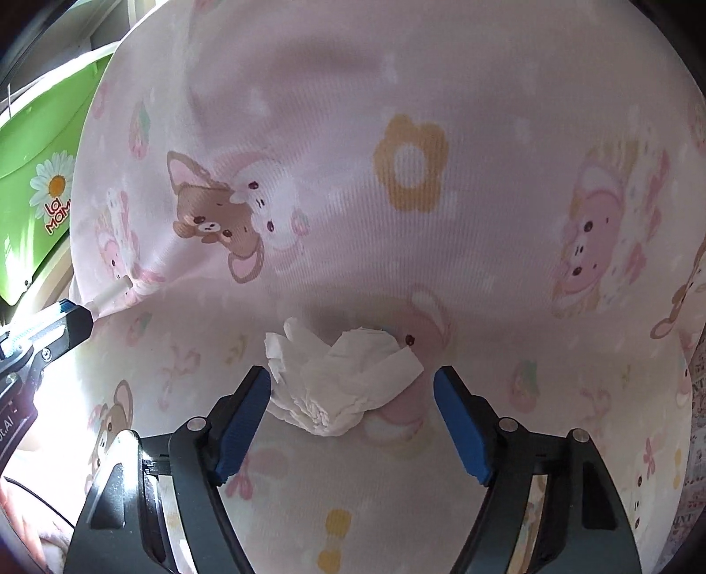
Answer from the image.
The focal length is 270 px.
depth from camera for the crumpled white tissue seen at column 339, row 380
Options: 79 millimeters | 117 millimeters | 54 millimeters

117 millimeters

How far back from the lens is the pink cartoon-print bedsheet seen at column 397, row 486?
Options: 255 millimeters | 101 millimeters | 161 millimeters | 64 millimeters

101 millimeters

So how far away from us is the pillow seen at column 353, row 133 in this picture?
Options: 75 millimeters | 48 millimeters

75 millimeters

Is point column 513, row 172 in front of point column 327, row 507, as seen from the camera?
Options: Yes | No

Yes

